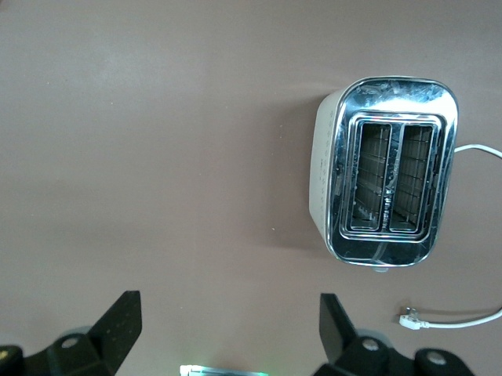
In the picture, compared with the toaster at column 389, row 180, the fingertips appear lower.
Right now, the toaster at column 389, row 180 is 30.6 centimetres from the gripper tips.
